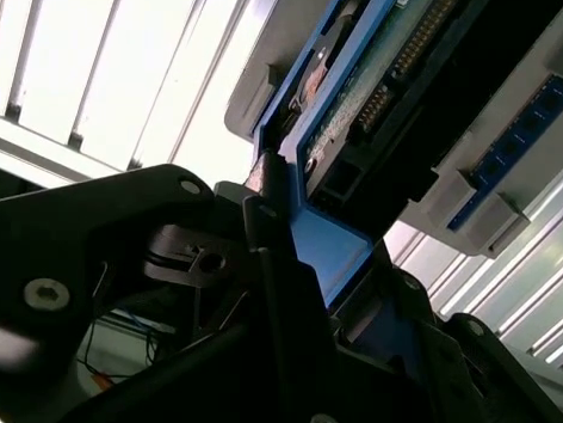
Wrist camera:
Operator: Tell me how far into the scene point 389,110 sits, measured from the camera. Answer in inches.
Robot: about 5in
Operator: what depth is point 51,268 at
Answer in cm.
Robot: about 7cm
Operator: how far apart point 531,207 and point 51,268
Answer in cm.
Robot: about 33cm
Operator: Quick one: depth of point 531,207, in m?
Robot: about 0.33m
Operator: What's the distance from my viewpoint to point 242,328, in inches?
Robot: about 3in
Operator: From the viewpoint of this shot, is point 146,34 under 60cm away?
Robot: yes
